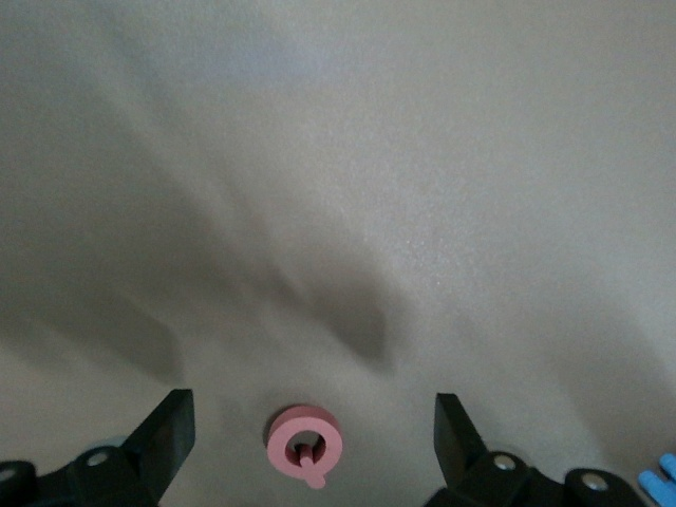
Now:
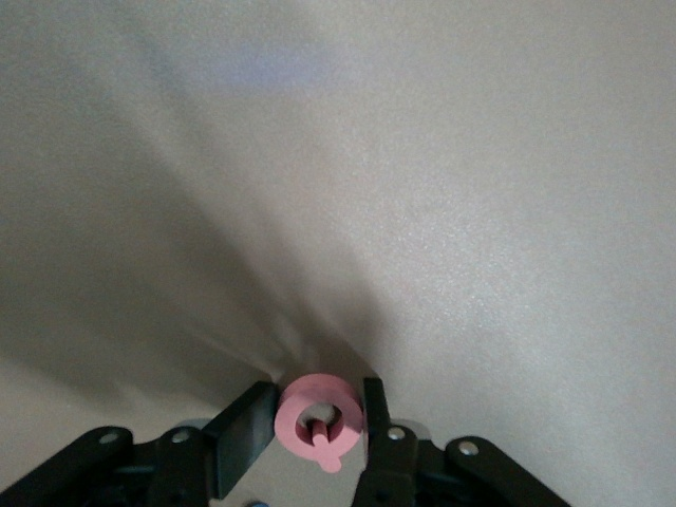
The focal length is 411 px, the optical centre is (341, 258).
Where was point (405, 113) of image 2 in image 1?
[371, 197]
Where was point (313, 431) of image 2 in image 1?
[300, 454]
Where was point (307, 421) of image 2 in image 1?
[296, 446]
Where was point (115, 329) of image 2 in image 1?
[135, 373]
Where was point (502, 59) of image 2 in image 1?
[448, 154]
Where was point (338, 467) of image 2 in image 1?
[322, 484]
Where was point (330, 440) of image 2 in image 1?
[314, 462]
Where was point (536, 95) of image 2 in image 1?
[477, 180]
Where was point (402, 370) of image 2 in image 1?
[375, 401]
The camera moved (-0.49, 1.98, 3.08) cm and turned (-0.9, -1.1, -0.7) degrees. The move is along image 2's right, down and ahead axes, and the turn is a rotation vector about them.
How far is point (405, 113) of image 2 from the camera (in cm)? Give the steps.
Match in image 1: (371, 197)
Lens distortion: small
Without the rotation = (371, 197) rotated by (0.9, 1.1, 0.7) degrees = (380, 191)
Parallax in y = 191 - 113 = 78 px
Pixels from centre = 191 - 258 = -67 px
Depth = (focal length * move down - pixels from centre * move ahead) / parallax = (411 * 1.98 - (-67) * 3.08) / 78 = (813.78 - (-206.36)) / 78 = 1020.14 / 78 = 13.1 cm
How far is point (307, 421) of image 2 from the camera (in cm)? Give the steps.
Match in image 1: (296, 446)
Lens distortion: small
Without the rotation = (296, 446) rotated by (0.9, 1.1, 0.7) degrees = (302, 437)
Parallax in y = 437 - 421 = 16 px
Pixels from centre = 437 - 258 = 179 px
Depth = (focal length * move down - pixels from centre * move ahead) / parallax = (411 * 1.98 - 179 * 3.08) / 16 = (813.78 - 551.32) / 16 = 262.46 / 16 = 16.4 cm
